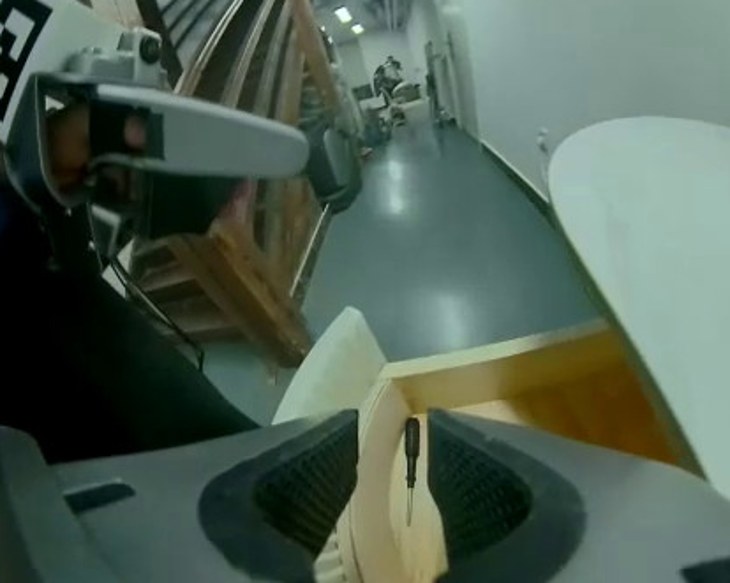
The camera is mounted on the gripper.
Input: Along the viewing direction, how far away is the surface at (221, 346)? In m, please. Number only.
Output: 1.37
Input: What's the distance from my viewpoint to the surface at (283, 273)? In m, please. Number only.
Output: 1.24
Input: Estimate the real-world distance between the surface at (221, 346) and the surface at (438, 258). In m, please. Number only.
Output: 1.25
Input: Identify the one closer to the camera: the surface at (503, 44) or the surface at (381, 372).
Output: surface at (381, 372)
